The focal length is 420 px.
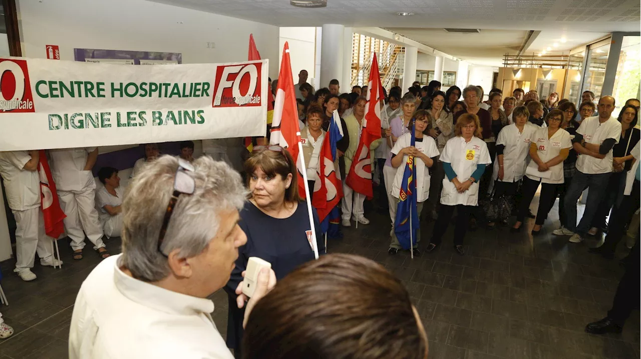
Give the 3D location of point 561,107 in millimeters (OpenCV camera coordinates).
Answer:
(3639, -1088, 6281)

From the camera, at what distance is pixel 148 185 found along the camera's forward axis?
1.05 meters

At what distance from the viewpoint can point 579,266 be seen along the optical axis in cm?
500

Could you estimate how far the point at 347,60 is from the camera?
1028cm

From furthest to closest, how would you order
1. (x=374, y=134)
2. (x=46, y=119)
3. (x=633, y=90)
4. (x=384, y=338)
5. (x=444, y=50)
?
(x=444, y=50), (x=633, y=90), (x=374, y=134), (x=46, y=119), (x=384, y=338)

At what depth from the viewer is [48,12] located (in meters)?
4.69

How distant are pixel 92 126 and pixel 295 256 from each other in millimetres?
3332

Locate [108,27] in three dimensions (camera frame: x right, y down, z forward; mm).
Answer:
(-2791, -2003, 5477)

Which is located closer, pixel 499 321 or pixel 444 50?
pixel 499 321

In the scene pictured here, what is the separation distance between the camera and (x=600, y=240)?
19.0 ft

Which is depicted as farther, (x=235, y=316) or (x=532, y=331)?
(x=532, y=331)

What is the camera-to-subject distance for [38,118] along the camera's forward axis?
4035mm

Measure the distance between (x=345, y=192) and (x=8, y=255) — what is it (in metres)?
4.17

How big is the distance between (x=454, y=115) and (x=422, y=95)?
2.22 metres

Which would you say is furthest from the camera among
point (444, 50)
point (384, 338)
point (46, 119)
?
point (444, 50)

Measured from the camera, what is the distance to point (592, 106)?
20.9 feet

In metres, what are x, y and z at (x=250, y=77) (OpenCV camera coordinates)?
(-0.85, -1.24, 5.06)

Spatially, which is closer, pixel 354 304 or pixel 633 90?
pixel 354 304

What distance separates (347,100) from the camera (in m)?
7.08

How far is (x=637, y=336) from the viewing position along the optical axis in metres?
3.63

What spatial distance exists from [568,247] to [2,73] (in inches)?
264

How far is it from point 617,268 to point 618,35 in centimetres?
564

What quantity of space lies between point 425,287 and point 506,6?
4222mm
